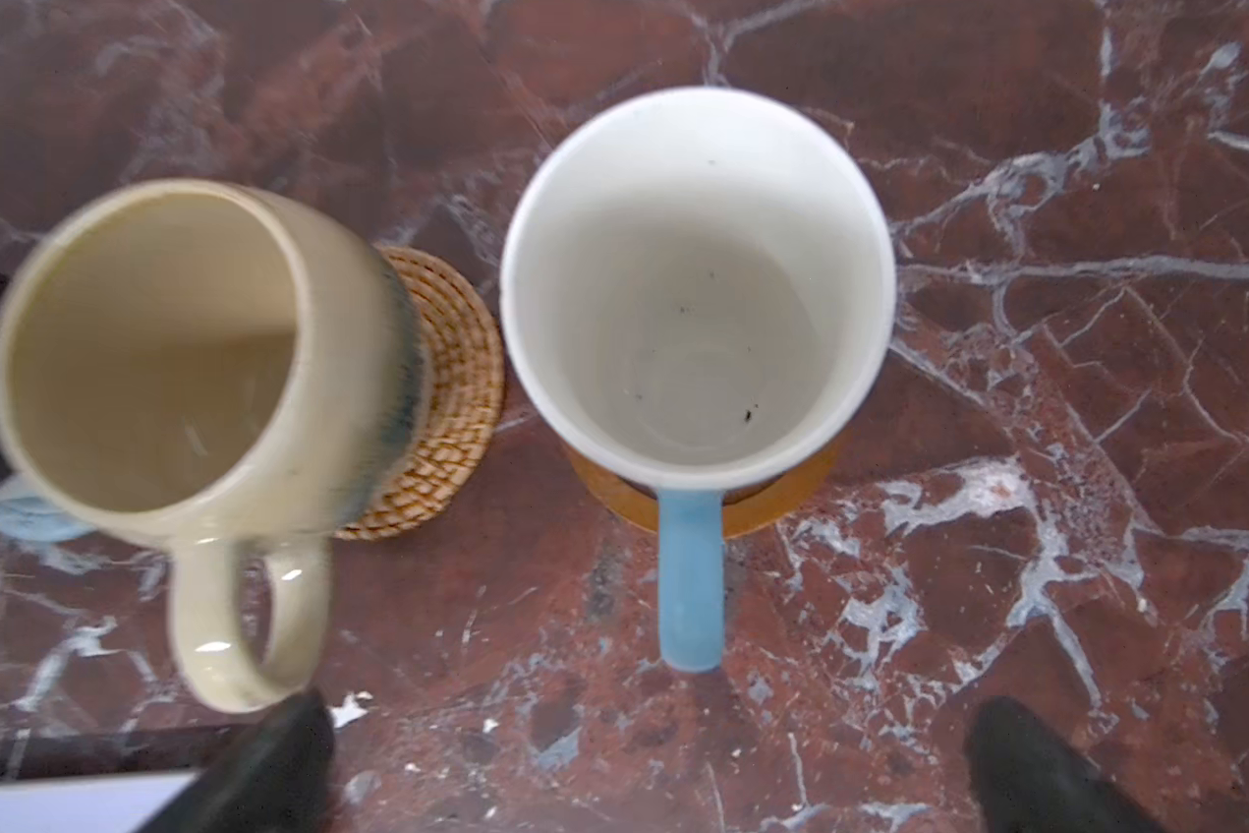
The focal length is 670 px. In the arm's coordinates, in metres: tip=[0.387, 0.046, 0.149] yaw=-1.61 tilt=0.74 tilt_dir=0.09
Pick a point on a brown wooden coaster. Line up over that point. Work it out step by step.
Brown wooden coaster: pixel (783, 506)
Where the gripper would land: (658, 667)
Error right in the image ≈ 0.036 m
Error up in the image ≈ 0.034 m
Image right, in the arm's axes = (cos(yaw), sin(yaw)) = (cos(-1.61), sin(-1.61)) = (-0.039, -0.999)
Image up, in the arm's axes = (-sin(yaw), cos(yaw)) = (0.999, -0.039)
Move = error right · image right + error up · image up = 0.036 · (-0.039, -0.999) + 0.034 · (0.999, -0.039) = (0.033, -0.037) m
New position = tip + move = (0.387, 0.046) + (0.033, -0.037) = (0.420, 0.009) m
Length of the move = √(0.033² + (-0.037)²) = 0.050 m
Already lined up (within 0.02 m)? 0.050 ≥ 0.02, so no
